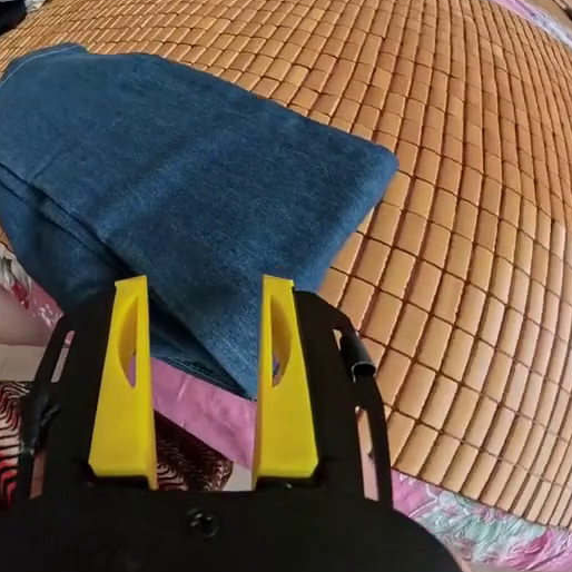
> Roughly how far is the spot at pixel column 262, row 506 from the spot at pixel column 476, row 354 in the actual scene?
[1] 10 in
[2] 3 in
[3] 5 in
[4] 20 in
1
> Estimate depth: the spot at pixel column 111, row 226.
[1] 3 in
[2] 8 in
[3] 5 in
2
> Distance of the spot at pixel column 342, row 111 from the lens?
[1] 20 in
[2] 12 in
2
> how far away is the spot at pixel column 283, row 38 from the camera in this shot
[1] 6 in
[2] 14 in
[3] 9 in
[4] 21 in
2
